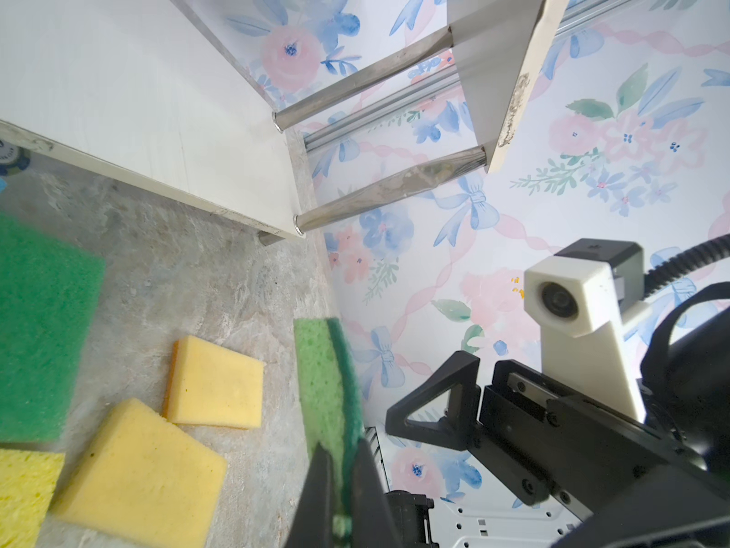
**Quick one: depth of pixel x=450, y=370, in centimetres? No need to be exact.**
21 cm

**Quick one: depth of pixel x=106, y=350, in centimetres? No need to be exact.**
22 cm

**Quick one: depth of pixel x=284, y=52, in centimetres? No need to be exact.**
60 cm

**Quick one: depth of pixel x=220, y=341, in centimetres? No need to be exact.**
34 cm

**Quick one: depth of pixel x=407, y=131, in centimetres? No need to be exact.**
81 cm

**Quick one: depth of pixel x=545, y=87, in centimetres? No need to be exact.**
73 cm

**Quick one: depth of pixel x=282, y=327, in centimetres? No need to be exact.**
47 cm

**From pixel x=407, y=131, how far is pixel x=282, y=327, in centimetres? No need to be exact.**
59 cm

